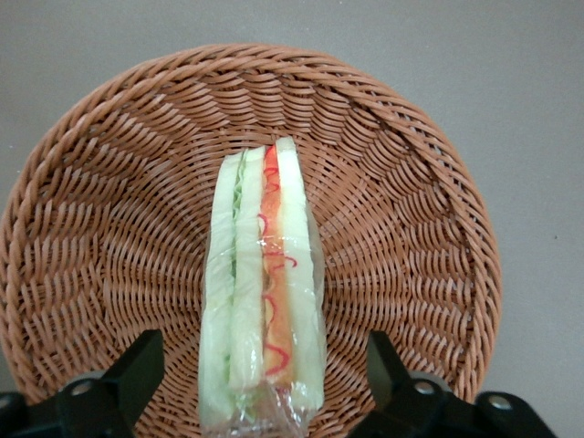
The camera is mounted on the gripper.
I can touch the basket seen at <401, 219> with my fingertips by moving 0.085 meters to the right, 0.042 meters up and 0.081 meters forward.
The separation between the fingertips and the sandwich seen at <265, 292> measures 0.030 meters.
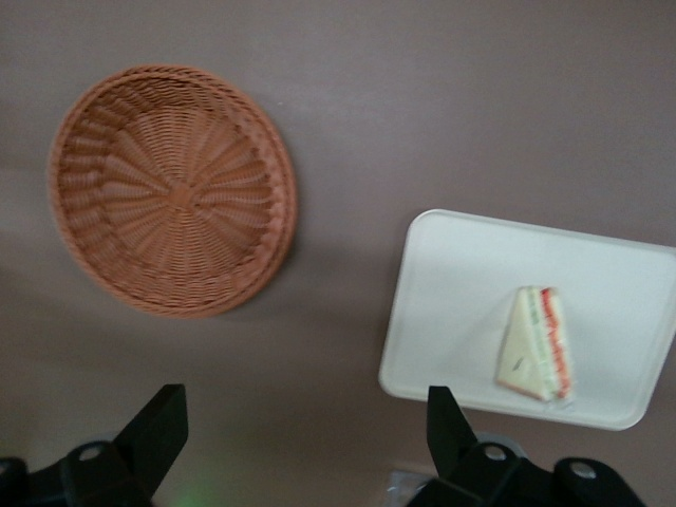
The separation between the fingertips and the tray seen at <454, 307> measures 0.424 meters.
